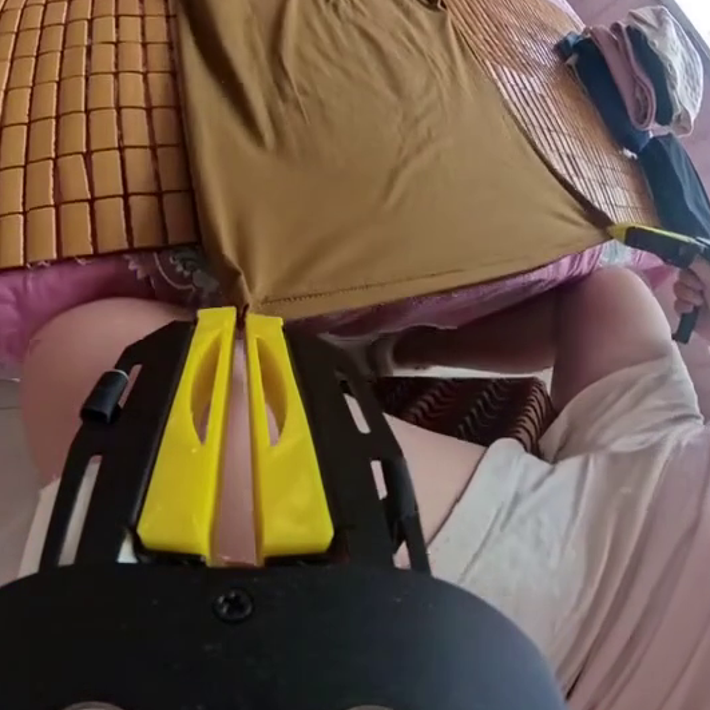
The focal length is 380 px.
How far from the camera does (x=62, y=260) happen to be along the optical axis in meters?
0.210

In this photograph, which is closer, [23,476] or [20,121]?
[20,121]

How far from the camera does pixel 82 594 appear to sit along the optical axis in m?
0.041

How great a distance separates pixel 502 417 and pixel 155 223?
44.7 cm

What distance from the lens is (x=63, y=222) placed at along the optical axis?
0.679ft

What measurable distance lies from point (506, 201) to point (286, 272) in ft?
1.068

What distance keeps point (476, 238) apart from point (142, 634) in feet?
1.477

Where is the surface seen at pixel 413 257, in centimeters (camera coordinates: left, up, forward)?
(-6.1, 9.4, 37.1)

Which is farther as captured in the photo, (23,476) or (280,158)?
(23,476)

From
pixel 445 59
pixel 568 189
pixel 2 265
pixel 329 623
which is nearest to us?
pixel 329 623

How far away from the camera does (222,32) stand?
0.281m

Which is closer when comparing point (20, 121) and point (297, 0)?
point (20, 121)

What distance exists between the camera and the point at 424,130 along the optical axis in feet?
1.318

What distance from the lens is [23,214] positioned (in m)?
0.194

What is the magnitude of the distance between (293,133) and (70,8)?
0.293 m

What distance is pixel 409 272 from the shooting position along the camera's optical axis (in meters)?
0.369

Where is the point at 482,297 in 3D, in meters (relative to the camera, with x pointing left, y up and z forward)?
(-0.186, 0.078, 0.540)

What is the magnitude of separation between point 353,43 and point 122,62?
285 millimetres

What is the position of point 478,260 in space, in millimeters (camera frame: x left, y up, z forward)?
(-146, 105, 428)

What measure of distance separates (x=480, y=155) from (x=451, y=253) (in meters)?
0.165

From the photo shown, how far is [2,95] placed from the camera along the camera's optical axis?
0.175m

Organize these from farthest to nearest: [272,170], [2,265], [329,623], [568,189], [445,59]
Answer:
1. [568,189]
2. [445,59]
3. [272,170]
4. [2,265]
5. [329,623]

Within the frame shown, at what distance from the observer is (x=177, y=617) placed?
1.74 inches
